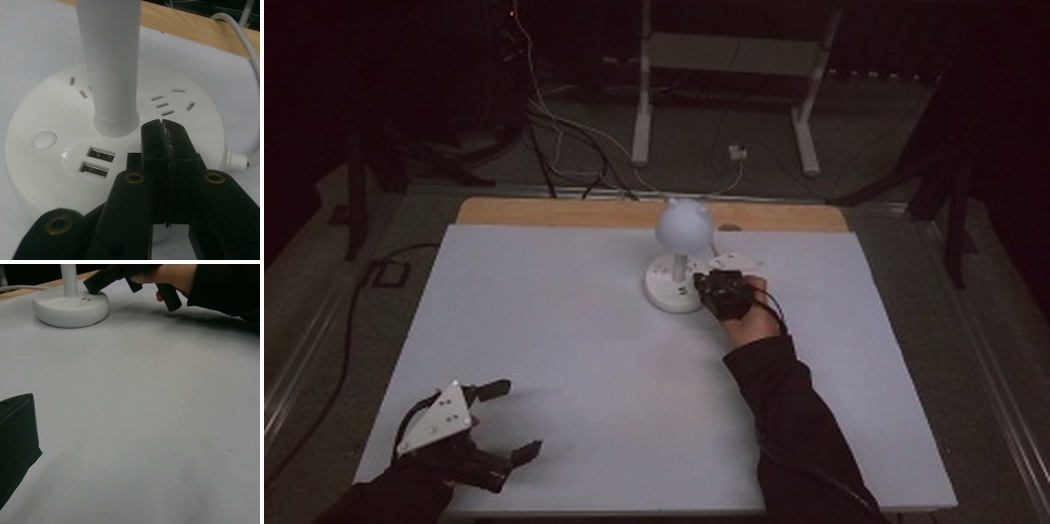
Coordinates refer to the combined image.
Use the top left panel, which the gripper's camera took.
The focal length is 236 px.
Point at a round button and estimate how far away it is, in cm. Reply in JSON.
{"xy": [43, 140], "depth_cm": 11.8}
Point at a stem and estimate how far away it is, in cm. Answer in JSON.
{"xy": [109, 60], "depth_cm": 8.8}
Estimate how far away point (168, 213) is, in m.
0.08
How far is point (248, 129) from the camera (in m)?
0.16
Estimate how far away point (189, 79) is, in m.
0.15
